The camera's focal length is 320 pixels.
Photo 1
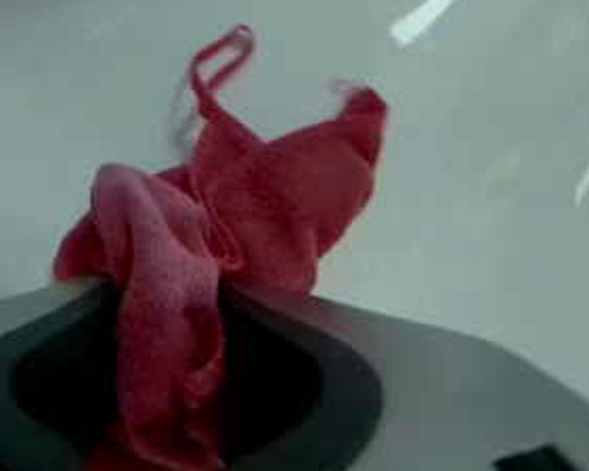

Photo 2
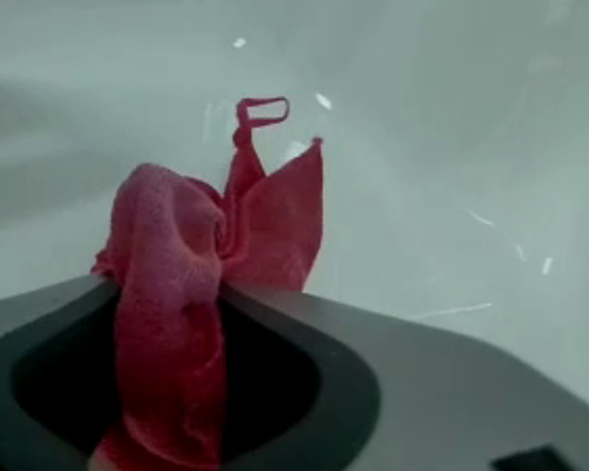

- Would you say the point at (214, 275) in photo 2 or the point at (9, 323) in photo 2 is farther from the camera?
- The point at (214, 275) in photo 2.
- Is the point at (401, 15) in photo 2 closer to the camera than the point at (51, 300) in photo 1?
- No.
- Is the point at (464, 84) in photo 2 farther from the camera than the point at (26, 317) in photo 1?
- Yes.
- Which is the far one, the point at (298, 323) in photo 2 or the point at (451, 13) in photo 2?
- The point at (451, 13) in photo 2.
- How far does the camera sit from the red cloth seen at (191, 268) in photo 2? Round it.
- 0.10 m.
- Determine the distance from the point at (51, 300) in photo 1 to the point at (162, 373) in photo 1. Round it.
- 0.04 m.
